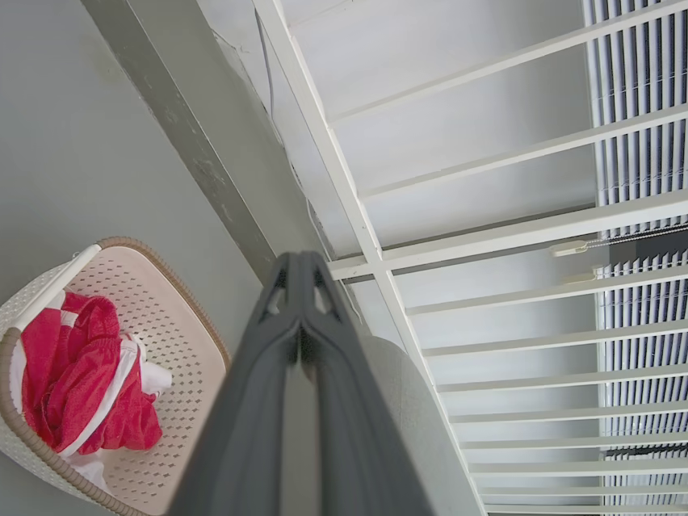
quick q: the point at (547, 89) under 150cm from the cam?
Yes.
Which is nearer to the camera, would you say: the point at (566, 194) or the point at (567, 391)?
The point at (566, 194) is in front.
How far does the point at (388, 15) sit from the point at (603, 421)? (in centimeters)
Somewhere around 122.8cm.
